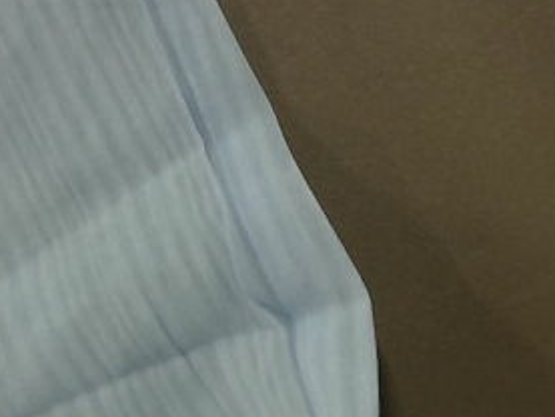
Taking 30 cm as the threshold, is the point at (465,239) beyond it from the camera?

No.

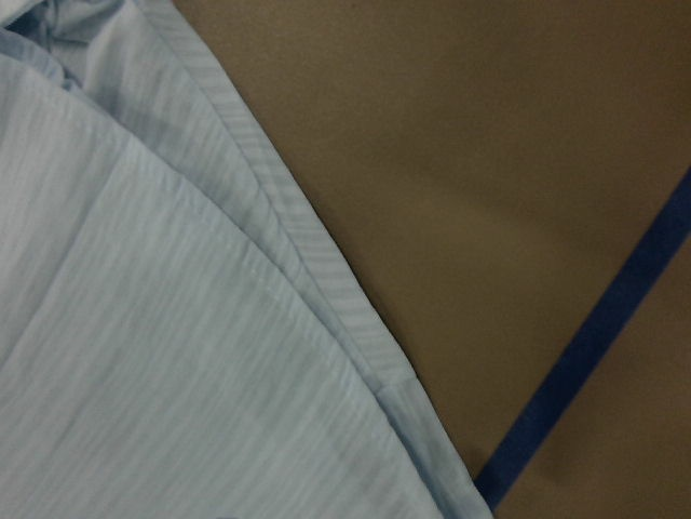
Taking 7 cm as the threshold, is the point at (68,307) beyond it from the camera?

Yes.

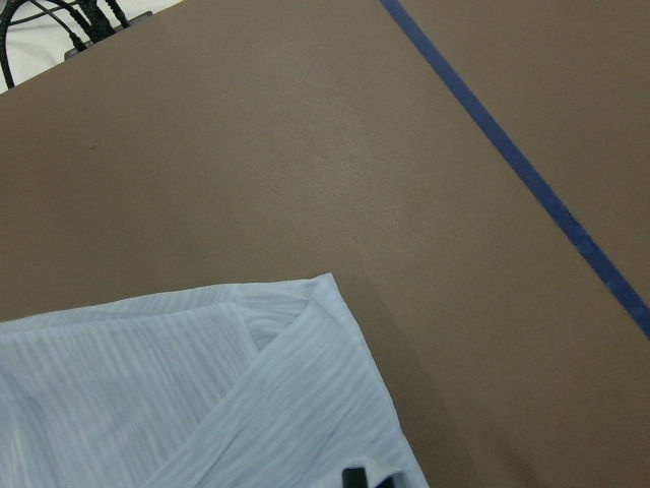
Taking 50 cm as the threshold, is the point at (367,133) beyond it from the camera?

No.

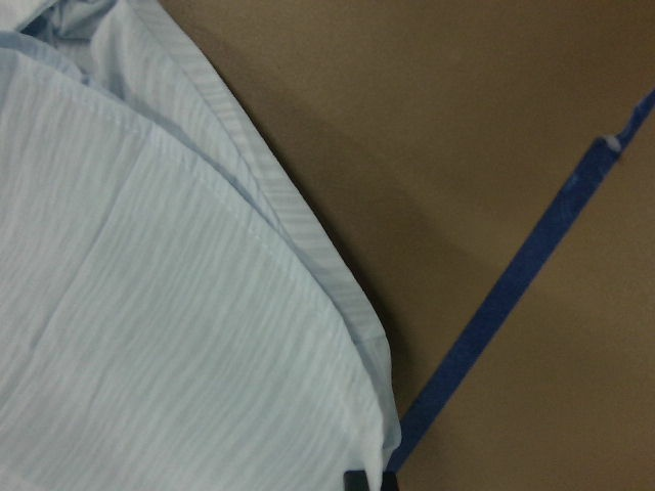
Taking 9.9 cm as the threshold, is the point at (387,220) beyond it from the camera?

Yes.

